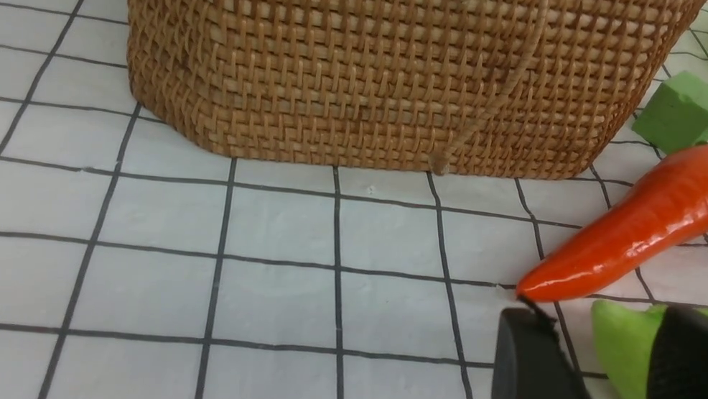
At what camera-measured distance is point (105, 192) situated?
26.2cm

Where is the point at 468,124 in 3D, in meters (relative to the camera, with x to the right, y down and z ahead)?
(0.051, -0.034, 0.290)

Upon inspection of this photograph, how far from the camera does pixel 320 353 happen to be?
0.751 feet

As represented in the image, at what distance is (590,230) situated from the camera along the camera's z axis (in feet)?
0.93

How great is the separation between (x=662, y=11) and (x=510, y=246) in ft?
0.38

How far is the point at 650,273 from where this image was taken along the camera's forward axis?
0.29 meters

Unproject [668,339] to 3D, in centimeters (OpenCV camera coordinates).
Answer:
(5.4, 2.4, 11.3)

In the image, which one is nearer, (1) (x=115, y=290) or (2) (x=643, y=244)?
(1) (x=115, y=290)

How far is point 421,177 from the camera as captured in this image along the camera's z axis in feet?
1.01

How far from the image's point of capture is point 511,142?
304 millimetres

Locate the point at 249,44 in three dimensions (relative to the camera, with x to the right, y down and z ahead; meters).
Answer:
(-0.041, -0.061, 0.255)

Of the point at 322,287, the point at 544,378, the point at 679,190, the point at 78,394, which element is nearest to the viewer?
the point at 544,378

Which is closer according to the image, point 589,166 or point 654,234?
point 654,234

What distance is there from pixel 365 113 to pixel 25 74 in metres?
0.16

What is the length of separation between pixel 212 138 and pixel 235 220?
4.3 centimetres

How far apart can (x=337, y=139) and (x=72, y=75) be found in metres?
0.13

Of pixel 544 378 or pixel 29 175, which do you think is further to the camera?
pixel 29 175

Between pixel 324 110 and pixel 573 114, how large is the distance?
11.5cm

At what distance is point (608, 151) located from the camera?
35.8 cm

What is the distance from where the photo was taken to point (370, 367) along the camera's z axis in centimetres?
22.9

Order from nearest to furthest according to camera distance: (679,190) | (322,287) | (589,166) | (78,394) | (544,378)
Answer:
(544,378) → (78,394) → (322,287) → (679,190) → (589,166)

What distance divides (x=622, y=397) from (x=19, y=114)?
0.892 feet

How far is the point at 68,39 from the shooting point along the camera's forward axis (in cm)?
33.0
